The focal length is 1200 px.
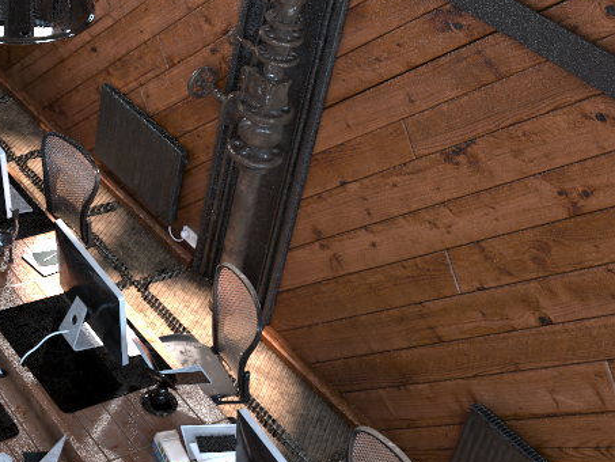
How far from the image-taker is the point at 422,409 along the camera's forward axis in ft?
22.9

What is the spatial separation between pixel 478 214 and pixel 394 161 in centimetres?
61

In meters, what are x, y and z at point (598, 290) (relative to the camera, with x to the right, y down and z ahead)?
(1.36, 0.27, 5.85)

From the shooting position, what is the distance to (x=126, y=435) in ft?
19.3

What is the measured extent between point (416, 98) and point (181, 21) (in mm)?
2093

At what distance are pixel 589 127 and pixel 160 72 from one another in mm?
3438

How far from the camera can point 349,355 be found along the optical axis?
7349 mm

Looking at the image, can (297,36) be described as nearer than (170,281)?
Yes

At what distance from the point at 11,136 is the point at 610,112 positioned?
5218mm

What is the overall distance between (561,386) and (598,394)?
213mm

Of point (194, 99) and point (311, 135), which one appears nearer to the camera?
point (311, 135)

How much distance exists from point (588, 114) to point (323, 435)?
268 centimetres

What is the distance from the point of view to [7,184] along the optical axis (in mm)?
6833

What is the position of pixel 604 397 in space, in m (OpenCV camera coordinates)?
(1.41, 0.79, 5.98)

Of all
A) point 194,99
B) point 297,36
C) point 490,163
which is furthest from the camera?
point 194,99

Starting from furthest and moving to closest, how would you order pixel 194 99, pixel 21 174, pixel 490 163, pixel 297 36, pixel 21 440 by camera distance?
1. pixel 21 174
2. pixel 194 99
3. pixel 297 36
4. pixel 490 163
5. pixel 21 440

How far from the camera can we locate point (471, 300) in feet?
21.3

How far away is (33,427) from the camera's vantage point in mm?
5795

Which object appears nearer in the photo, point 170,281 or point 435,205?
point 435,205

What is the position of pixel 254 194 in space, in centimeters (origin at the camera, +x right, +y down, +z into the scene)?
(-33, -22, 751)

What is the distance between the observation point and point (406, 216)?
6697 mm

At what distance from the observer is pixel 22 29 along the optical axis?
2.52 m

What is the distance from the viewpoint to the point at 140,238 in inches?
336
